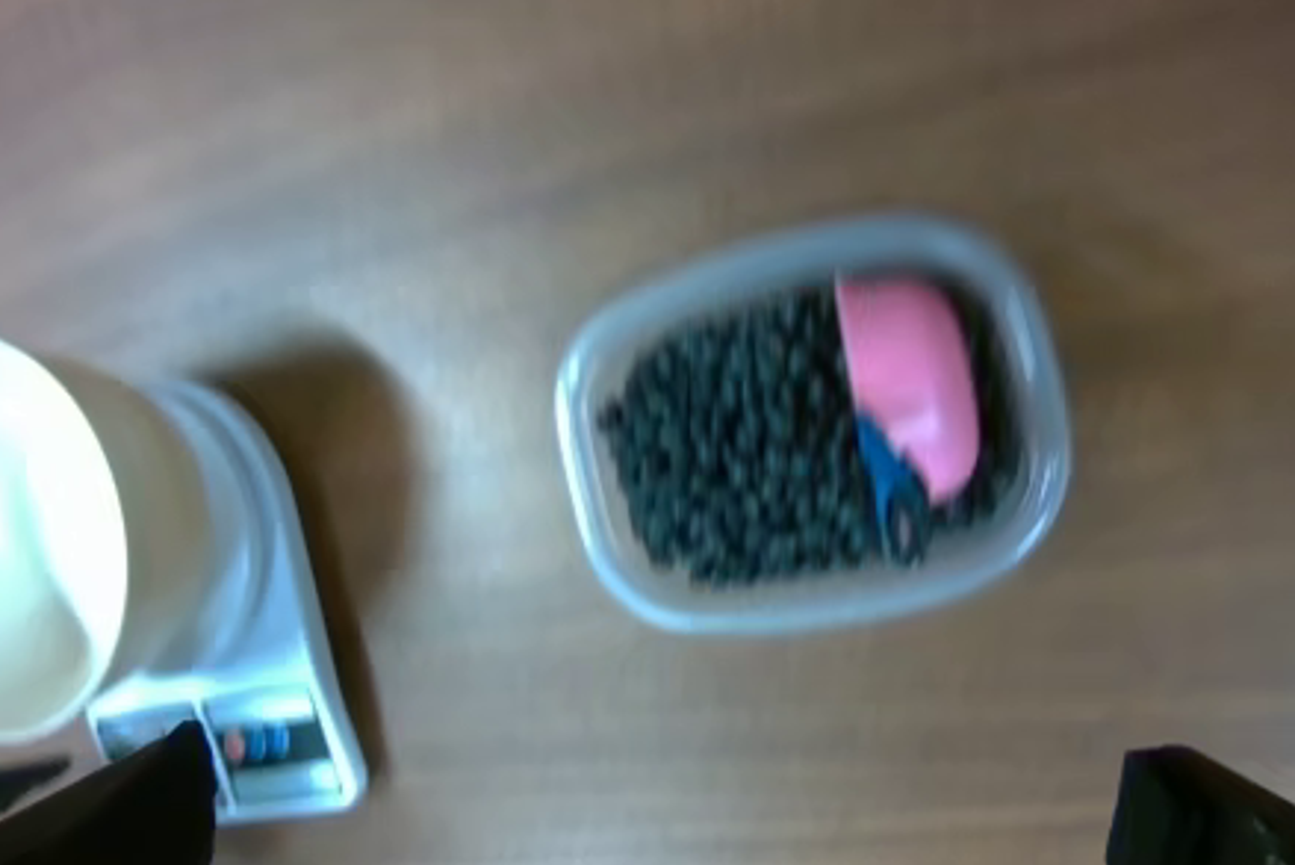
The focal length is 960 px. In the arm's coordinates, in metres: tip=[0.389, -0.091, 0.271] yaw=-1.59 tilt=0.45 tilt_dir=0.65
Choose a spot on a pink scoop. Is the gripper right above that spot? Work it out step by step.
Pink scoop: pixel (907, 361)
Going straight down, the gripper lands at: (883, 496)
Offset right in the picture: about 0.009 m
Offset up in the picture: about 0.043 m
Picture right, in the arm's axes = (cos(yaw), sin(yaw)) = (cos(-1.59), sin(-1.59)) = (-0.019, -1.000)
Picture up, in the arm's axes = (-sin(yaw), cos(yaw)) = (1.000, -0.019)
Move = offset right * picture right + offset up * picture up = 0.009 * (-0.019, -1.000) + 0.043 * (1.000, -0.019) = (0.043, -0.010) m
Goal = tip + move = (0.389, -0.091) + (0.043, -0.010) = (0.432, -0.101) m
Length of the move = sqrt(0.043^2 + (-0.010)^2) = 0.044 m
Lined up (within 0.02 m)? 0.044 >= 0.02, so no
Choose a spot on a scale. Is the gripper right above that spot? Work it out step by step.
Scale: pixel (246, 677)
Going straight down, the gripper lands at: (883, 496)
Offset right in the picture: about -0.295 m
Offset up in the picture: about -0.105 m
Picture right, in the arm's axes = (cos(yaw), sin(yaw)) = (cos(-1.59), sin(-1.59)) = (-0.019, -1.000)
Picture up, in the arm's axes = (-sin(yaw), cos(yaw)) = (1.000, -0.019)
Move = offset right * picture right + offset up * picture up = -0.295 * (-0.019, -1.000) + (-0.105) * (1.000, -0.019) = (-0.099, 0.297) m
Goal = tip + move = (0.389, -0.091) + (-0.099, 0.297) = (0.290, 0.206) m
Length of the move = sqrt((-0.099)^2 + 0.297^2) = 0.313 m
Lined up (within 0.02 m)? 0.313 >= 0.02, so no
